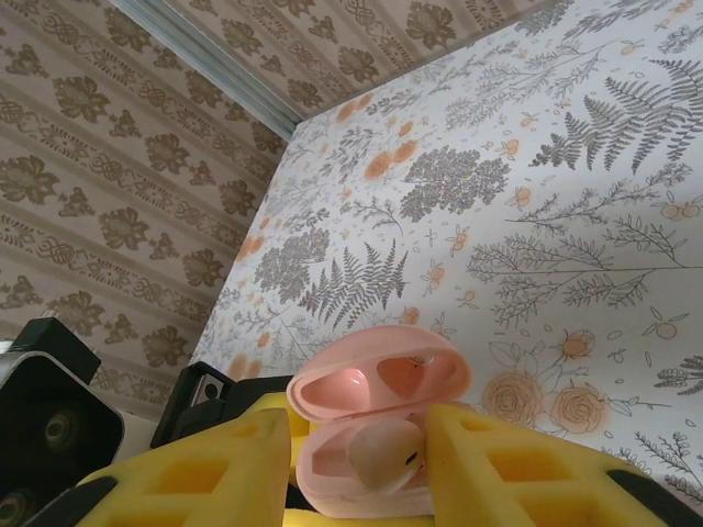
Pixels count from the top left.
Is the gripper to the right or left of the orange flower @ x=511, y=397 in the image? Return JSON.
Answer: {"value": "left"}
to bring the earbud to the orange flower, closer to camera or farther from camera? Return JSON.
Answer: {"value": "farther"}
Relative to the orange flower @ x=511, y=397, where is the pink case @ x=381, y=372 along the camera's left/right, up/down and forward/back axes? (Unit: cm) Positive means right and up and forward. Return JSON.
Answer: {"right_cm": -10, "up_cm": 6, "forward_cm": -17}
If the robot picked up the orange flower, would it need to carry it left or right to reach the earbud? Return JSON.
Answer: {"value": "left"}
